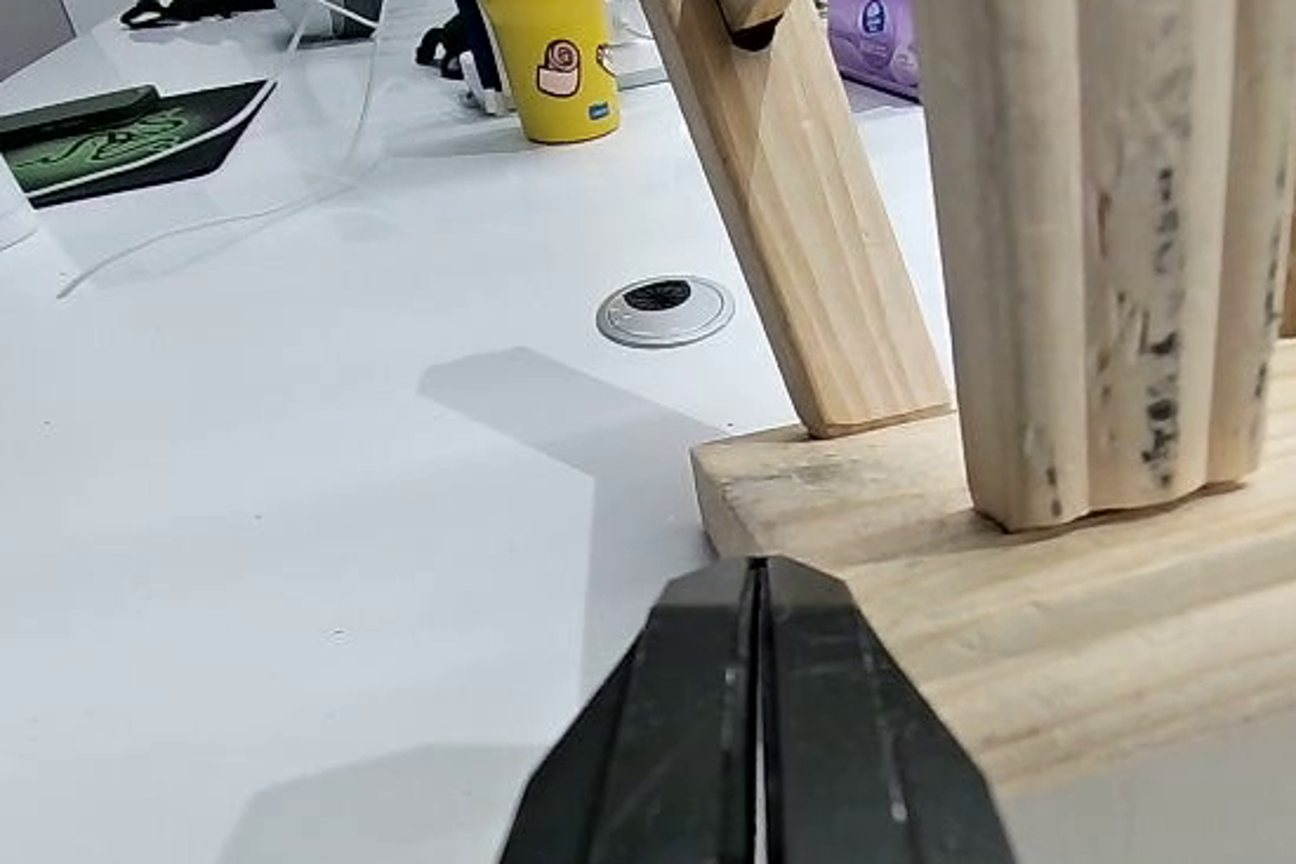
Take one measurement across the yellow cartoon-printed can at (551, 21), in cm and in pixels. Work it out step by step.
Physical span ≈ 7.2 cm
Edge pixels: (492, 34), (607, 9)
Span in pixels = √((607 - 492)² + (34 - 9)²) = 118 px
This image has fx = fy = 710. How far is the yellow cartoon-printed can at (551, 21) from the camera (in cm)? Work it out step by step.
Depth = focal length × physical span / span in pixels = 710 × 7.2 / 118 = 43.3 cm
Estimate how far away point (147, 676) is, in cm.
18.0
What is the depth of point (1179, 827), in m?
0.138
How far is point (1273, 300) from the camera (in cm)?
11.2
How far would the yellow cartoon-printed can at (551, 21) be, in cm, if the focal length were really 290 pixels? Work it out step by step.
Depth = focal length × physical span / span in pixels = 290 × 7.2 / 118 = 17.7 cm
